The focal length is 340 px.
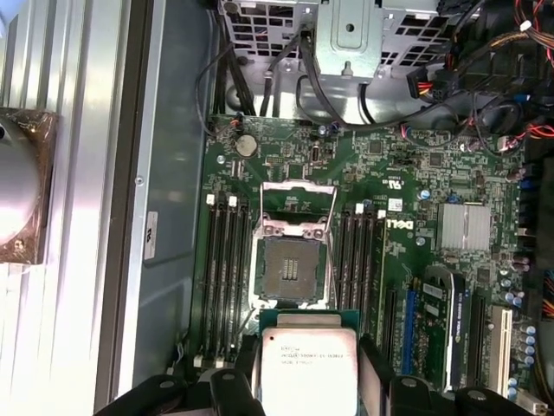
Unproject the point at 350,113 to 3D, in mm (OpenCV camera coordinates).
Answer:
(74, -100, 341)

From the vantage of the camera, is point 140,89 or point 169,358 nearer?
point 140,89

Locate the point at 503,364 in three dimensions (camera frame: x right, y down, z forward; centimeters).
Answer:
(20.6, 13.5, 30.6)

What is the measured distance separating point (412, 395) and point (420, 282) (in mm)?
223

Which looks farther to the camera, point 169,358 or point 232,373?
point 169,358

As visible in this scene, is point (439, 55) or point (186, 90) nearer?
point (186, 90)

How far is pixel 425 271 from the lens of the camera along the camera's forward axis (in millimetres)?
302

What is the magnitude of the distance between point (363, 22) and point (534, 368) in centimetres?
34.0

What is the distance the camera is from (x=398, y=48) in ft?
0.994

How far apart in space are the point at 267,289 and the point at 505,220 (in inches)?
9.22

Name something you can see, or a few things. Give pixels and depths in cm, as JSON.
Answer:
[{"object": "cpu cover", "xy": [296, 229], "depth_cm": 31.7}]

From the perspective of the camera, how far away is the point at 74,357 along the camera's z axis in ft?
1.152

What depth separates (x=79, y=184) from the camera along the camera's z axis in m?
0.356

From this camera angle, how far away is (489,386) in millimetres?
314

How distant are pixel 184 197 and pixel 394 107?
222 millimetres

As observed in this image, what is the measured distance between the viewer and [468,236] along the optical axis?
0.312 metres

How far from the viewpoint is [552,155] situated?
0.962 feet

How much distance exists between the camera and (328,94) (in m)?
0.343
